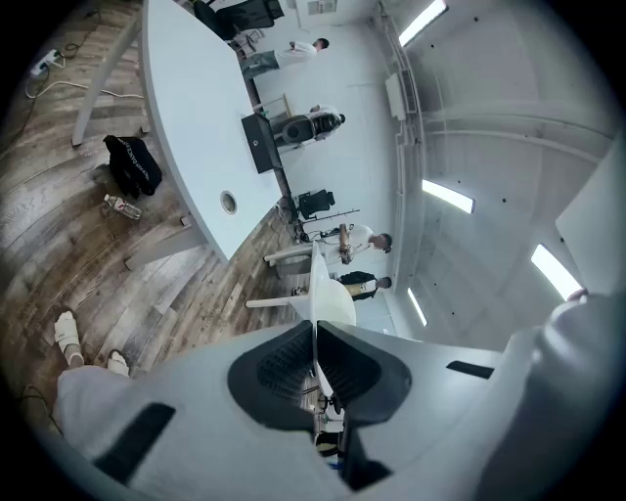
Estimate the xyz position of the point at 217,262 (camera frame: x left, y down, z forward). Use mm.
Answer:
(823, 112, 1138)

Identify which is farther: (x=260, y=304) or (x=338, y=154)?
(x=338, y=154)

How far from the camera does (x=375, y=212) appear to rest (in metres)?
3.77

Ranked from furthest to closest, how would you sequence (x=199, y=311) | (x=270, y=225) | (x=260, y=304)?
(x=270, y=225) → (x=260, y=304) → (x=199, y=311)

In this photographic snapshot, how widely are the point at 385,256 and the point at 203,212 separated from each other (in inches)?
203.10

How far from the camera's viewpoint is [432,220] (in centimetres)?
331.4

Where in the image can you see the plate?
[328, 289]

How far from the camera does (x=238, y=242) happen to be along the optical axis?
37.0 cm

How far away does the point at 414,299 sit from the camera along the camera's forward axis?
356.4cm

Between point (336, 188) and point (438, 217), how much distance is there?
2849 millimetres

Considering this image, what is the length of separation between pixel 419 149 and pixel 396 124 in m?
0.86

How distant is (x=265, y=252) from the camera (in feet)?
6.60

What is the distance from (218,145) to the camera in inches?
12.50

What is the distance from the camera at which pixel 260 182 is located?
0.55 metres

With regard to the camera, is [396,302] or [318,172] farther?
[396,302]

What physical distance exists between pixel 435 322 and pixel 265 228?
17.623ft

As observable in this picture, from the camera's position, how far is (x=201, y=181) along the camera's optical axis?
0.26 meters

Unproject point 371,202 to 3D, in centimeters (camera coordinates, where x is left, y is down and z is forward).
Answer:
(-150.5, -124.8, 361.0)
